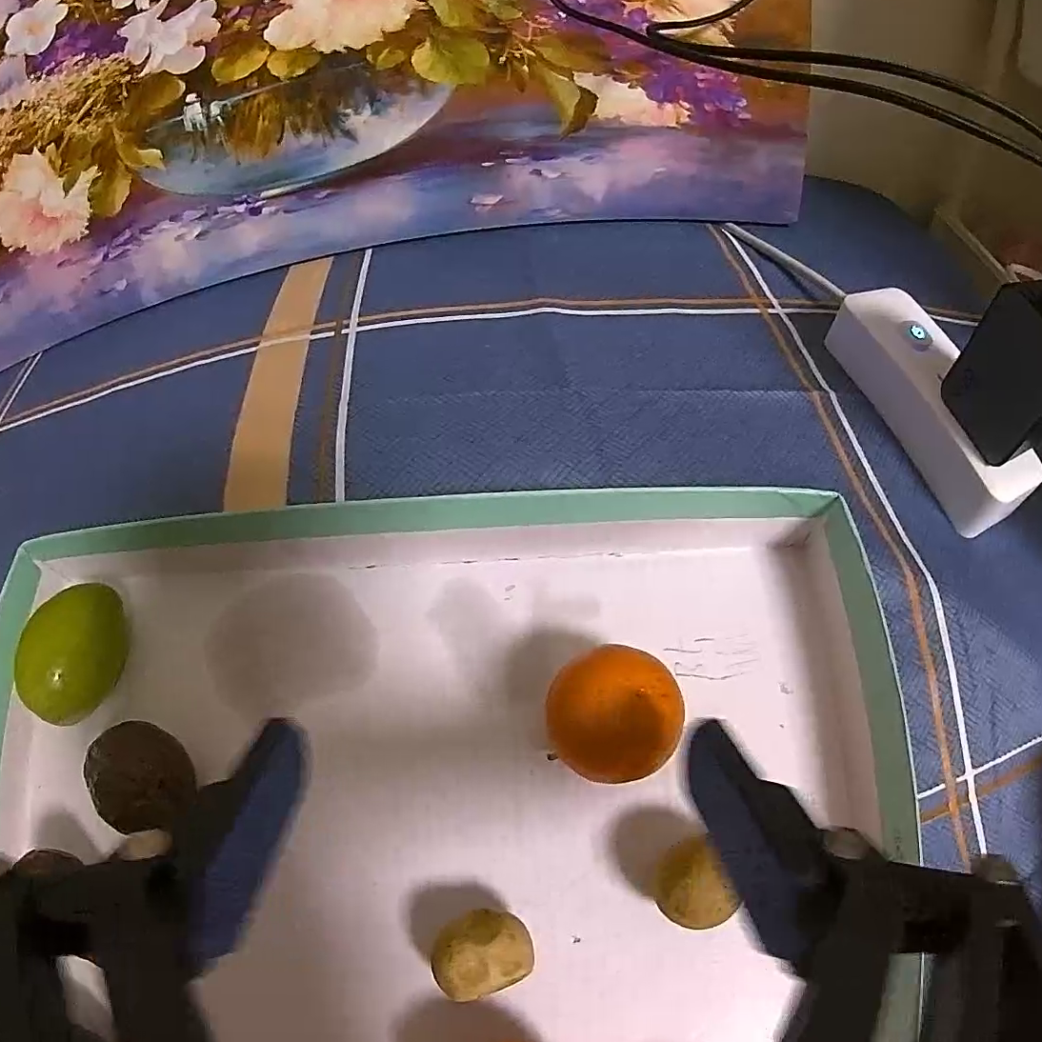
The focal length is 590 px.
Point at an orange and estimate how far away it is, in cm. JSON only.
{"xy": [611, 706], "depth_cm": 13.4}
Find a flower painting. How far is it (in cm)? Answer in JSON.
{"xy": [198, 164], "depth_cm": 22.1}
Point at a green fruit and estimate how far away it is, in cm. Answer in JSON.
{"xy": [71, 650], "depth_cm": 15.0}
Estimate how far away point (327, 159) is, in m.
0.234
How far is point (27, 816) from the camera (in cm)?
15.3
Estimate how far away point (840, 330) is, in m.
0.211
